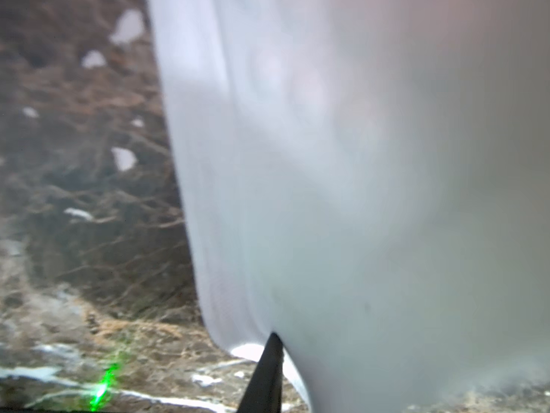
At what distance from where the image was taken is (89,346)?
11.3 centimetres

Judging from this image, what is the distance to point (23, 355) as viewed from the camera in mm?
118

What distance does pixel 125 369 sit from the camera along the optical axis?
120 millimetres

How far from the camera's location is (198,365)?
0.380ft

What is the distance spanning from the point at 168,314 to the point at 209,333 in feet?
0.058

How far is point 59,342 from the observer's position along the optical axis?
11.3 centimetres

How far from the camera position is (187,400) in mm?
129

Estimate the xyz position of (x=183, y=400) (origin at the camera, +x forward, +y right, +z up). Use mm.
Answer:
(129, -44, -88)

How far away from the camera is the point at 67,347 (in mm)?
114

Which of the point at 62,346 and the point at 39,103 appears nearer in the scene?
the point at 39,103

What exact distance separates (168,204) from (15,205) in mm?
46

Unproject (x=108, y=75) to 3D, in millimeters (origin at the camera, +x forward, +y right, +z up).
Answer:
(64, -40, 30)

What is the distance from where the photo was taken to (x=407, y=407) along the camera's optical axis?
4.86 inches

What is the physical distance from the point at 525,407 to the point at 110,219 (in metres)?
0.205

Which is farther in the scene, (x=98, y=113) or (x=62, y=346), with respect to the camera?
(x=62, y=346)

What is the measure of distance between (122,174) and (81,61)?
27 millimetres
